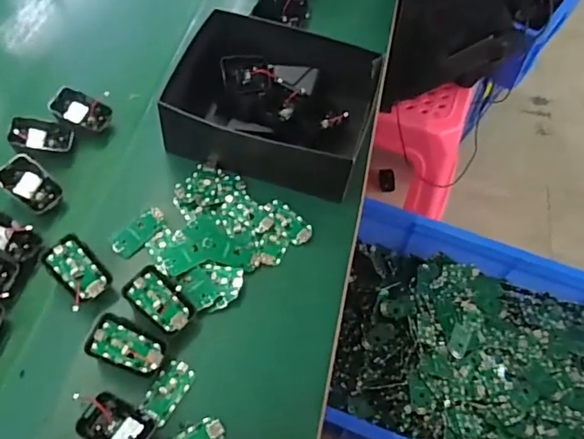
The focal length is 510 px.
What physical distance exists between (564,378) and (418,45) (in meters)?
0.617

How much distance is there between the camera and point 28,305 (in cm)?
52.2

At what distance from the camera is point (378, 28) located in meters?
0.923

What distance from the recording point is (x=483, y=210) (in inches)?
62.19

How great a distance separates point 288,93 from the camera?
27.06 inches

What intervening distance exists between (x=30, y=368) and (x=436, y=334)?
23.97 inches

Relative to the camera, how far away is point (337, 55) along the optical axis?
26.33 inches

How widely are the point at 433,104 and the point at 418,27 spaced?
0.222 meters

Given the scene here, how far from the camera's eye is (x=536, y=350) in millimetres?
859

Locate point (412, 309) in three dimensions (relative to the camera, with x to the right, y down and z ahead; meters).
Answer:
(0.205, 0.153, 0.870)

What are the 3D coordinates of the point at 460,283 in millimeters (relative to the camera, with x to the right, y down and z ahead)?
(305, 116, 930)

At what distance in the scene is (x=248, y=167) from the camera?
0.660 metres

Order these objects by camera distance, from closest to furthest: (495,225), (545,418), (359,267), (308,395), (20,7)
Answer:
(308,395) < (545,418) < (359,267) < (20,7) < (495,225)

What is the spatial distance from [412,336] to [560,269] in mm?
288

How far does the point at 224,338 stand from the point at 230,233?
0.121 meters

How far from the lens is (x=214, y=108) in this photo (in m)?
0.686

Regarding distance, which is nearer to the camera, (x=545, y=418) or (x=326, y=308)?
(x=326, y=308)

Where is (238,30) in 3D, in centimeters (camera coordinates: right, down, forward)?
(-7.0, -24.9, 67.7)

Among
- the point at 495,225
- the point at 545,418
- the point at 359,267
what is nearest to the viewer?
the point at 545,418

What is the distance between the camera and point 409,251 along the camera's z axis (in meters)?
0.980

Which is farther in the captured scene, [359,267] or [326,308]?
[359,267]

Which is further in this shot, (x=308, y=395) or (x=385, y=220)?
(x=385, y=220)

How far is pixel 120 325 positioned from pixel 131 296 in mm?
31
